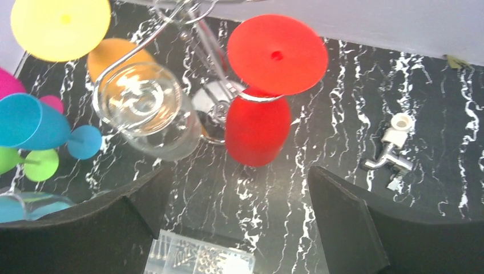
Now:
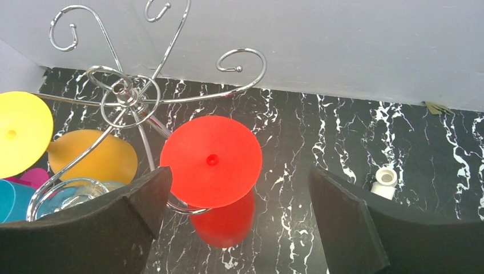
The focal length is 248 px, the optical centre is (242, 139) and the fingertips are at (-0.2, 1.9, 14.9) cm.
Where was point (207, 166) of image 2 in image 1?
[270, 60]
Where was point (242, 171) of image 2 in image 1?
[302, 69]
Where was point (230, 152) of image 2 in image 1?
[296, 51]
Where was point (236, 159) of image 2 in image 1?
[297, 58]
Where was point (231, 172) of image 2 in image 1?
[292, 68]
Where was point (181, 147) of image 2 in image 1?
[250, 36]
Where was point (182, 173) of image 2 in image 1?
[247, 64]
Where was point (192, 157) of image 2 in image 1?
[259, 48]
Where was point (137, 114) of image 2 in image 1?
[191, 12]
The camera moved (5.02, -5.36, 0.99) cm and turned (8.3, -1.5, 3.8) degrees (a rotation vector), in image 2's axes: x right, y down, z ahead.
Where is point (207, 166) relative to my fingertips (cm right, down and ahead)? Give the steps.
Same point in image 1: (270, 60)
Lens distortion: small
With the camera's turn undone = (270, 60) rotated by (-8.3, 1.5, -3.8) degrees = (272, 96)
Disparity in y = 96 - 166 = -70 px
Pixels from centre = 96 - 139 = -43 px
Depth = (focal length · move down - pixels from centre · move ahead) / disparity = (248 · (-5.36) - (-43) · 0.99) / (-70) = (-1329.28 - (-42.57)) / (-70) = -1286.71 / (-70) = 18.4 cm
Right of the camera = (x - centre x) · depth / focal length = (207 - 242) · 18.4 / 248 = -2.6 cm
Down from the camera = (y - centre y) · depth / focal length = (166 - 139) · 18.4 / 248 = 2.0 cm
Offset = (right, down, depth) - fingertips = (-2.6, 2.0, 18.4) - (-0.2, 1.9, 14.9) = (-2.4, 0.1, 3.5) cm
Between the fingers? no
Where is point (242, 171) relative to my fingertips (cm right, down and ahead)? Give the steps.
Same point in image 1: (302, 69)
Lens distortion: small
With the camera's turn undone = (302, 69) rotated by (-8.3, 1.5, -3.8) degrees = (303, 102)
Disparity in y = 102 - 171 = -69 px
Pixels from centre = 102 - 139 = -37 px
Depth = (focal length · move down - pixels from centre · move ahead) / disparity = (248 · (-5.36) - (-37) · 0.99) / (-69) = (-1329.28 - (-36.63)) / (-69) = -1292.65 / (-69) = 18.7 cm
Right of the camera = (x - centre x) · depth / focal length = (242 - 242) · 18.7 / 248 = 0.0 cm
Down from the camera = (y - centre y) · depth / focal length = (171 - 139) · 18.7 / 248 = 2.4 cm
Offset = (right, down, depth) - fingertips = (0.0, 2.4, 18.7) - (-0.2, 1.9, 14.9) = (0.2, 0.5, 3.8) cm
Between the fingers? no
